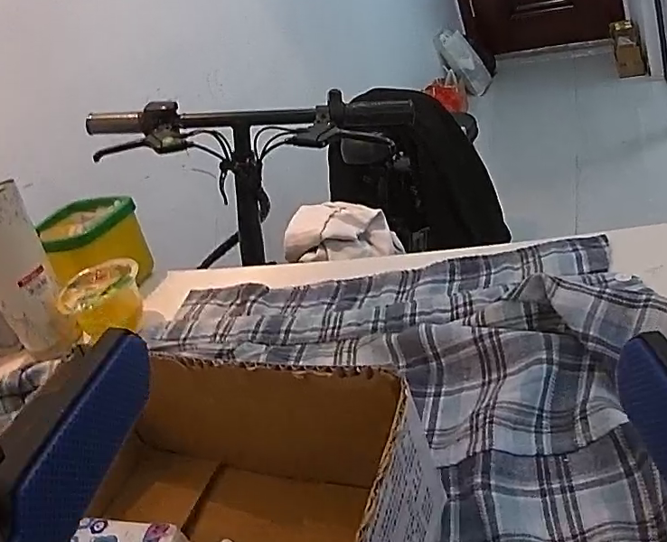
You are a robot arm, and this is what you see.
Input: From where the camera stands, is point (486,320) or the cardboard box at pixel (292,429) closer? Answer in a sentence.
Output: Depth-wise, of point (486,320) and the cardboard box at pixel (292,429), the nearer is the cardboard box at pixel (292,429).
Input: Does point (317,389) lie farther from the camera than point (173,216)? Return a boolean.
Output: false
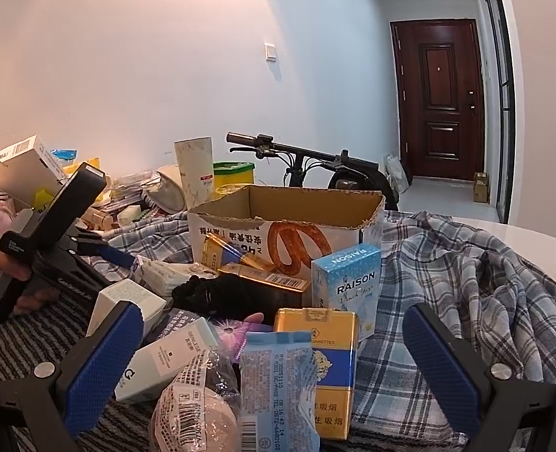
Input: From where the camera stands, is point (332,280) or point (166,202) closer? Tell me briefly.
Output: Depth-wise, of point (332,280) and point (166,202), the nearer is point (332,280).
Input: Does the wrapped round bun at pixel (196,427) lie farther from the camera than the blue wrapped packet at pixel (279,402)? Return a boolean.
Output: false
